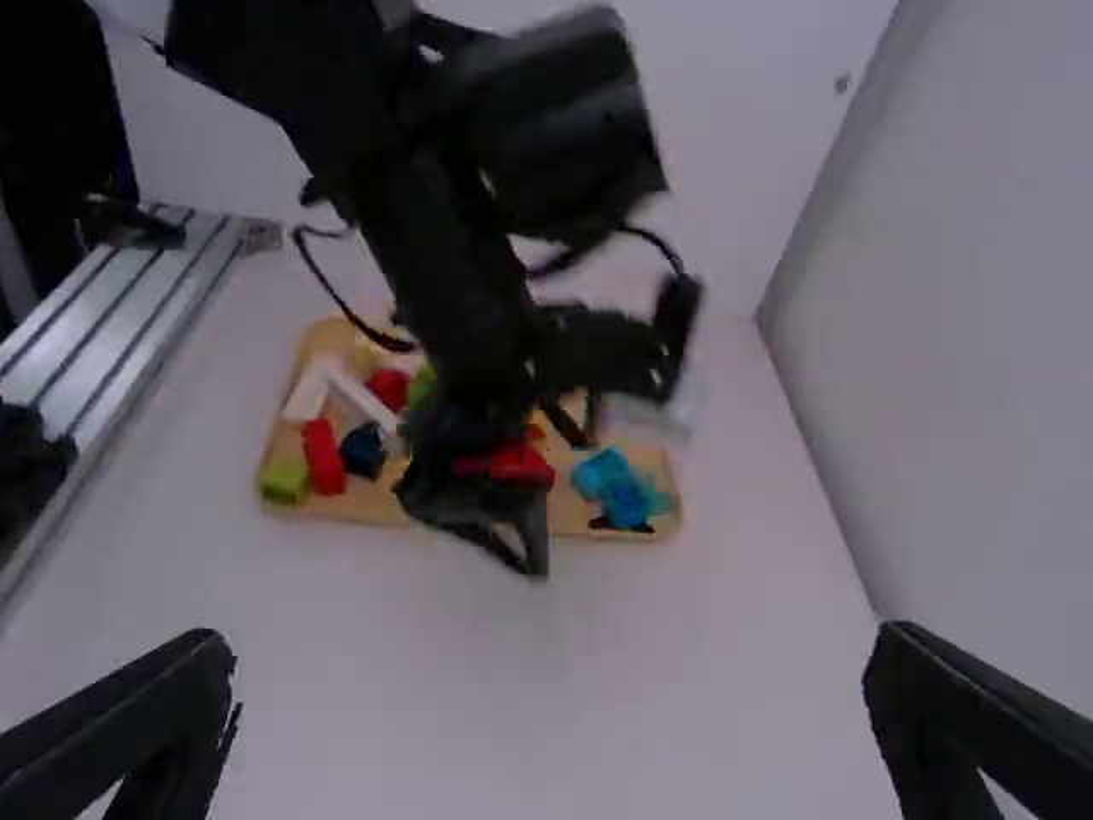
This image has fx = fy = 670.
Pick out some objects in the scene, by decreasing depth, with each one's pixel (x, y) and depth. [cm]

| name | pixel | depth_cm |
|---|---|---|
| white block | [304, 404] | 62.5 |
| blue toy | [362, 453] | 57.1 |
| red block | [327, 470] | 55.4 |
| green block | [282, 482] | 53.7 |

